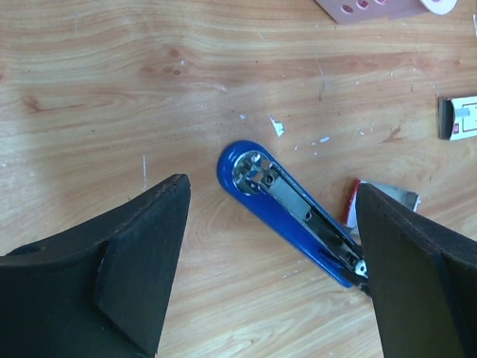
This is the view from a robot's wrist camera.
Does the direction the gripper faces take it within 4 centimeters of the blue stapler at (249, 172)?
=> nope
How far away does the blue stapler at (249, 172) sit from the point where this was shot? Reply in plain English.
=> As far as I can tell, the blue stapler at (249, 172) is 23.2 centimeters from the camera.
